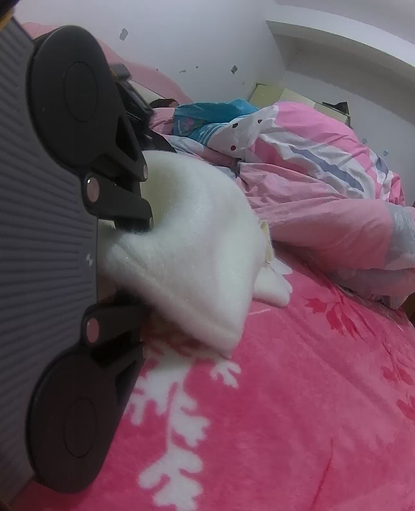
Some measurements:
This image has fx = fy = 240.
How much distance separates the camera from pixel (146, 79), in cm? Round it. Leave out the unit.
126
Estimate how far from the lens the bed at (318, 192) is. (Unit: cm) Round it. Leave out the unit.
52
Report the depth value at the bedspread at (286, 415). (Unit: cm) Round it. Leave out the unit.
12
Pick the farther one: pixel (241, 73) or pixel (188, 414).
pixel (241, 73)
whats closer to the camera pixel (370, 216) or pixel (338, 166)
pixel (370, 216)
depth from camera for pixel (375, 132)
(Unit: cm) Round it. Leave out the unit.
185
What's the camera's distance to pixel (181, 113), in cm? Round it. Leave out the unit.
88
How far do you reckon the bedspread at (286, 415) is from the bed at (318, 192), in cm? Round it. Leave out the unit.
52
